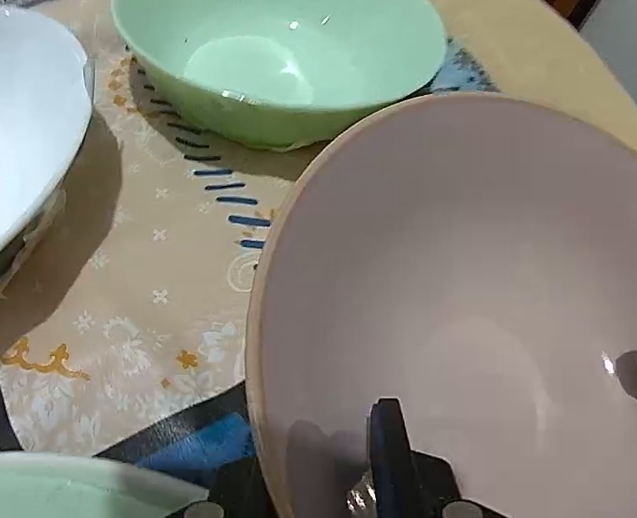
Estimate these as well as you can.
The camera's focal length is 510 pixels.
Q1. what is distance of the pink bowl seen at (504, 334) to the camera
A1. The depth is 15.5 cm.

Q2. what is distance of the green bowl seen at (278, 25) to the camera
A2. The depth is 24.8 cm.

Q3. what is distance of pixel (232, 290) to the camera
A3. The depth is 16.7 cm.

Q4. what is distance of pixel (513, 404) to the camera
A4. The depth is 14.6 cm.

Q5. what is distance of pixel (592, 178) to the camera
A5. The depth is 15.0 cm.

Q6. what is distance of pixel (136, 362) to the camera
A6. The depth is 14.4 cm.

